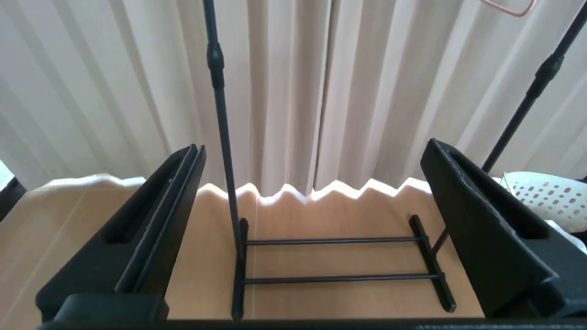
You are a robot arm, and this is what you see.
**What's the distance from my viewpoint to the spot at pixel (86, 147), in cm?**
The camera depth at the spot at pixel (86, 147) is 127.6 cm.

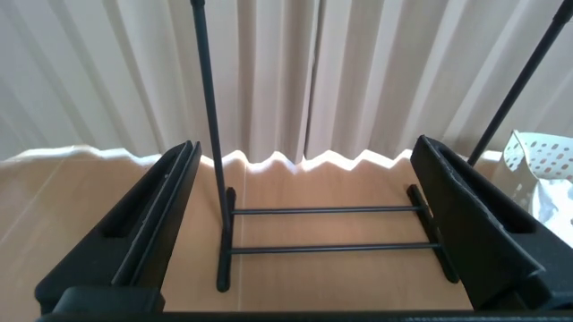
**What's the distance from my viewpoint to the spot at pixel (138, 107), in cm?**
The camera depth at the spot at pixel (138, 107) is 112.9 cm.

